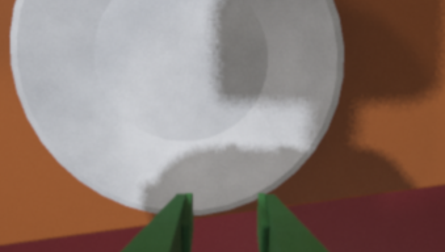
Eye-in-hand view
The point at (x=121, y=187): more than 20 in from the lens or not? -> no
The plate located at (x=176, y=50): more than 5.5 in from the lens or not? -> yes
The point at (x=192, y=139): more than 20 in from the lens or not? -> no
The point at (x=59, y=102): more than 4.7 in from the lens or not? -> yes
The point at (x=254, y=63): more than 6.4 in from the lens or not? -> yes
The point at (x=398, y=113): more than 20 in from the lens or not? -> no
